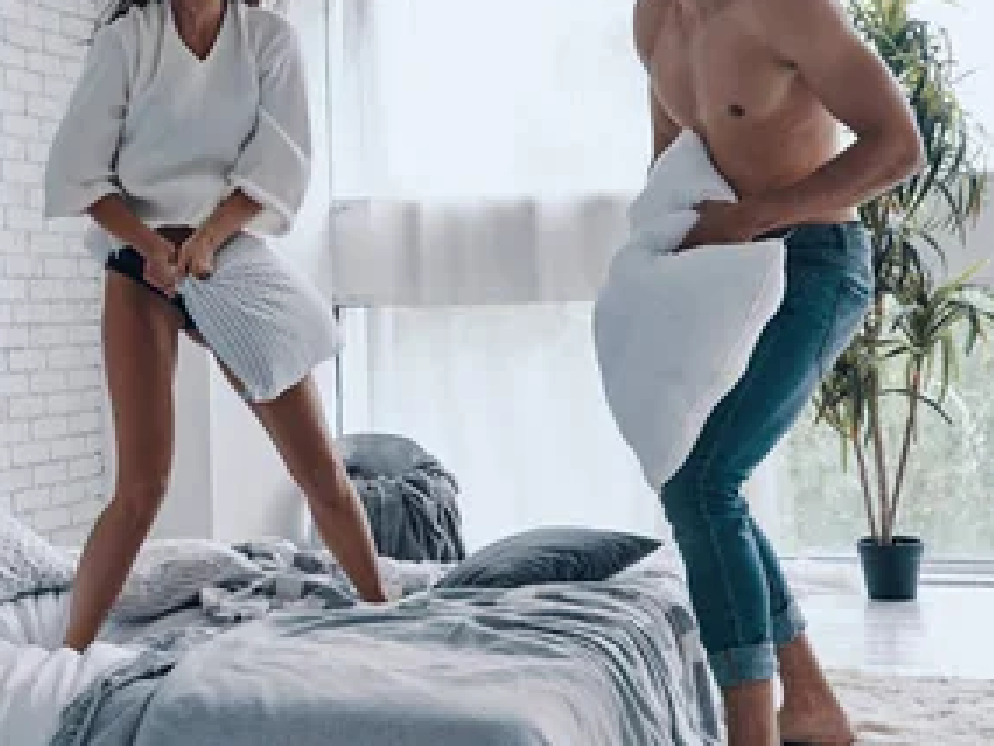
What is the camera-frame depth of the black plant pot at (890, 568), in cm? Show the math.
Opposite edges: (895, 534), (894, 602)
True size parallel to the image plane ≈ 20.3 cm
Size in pixels = √((895 − 894)² + (602 − 534)²) = 68 px
Focal length ≈ 1710 px
Distance = focal length × true size ÷ size in pixels = 1710 × 20.3 ÷ 68 = 510.5 cm
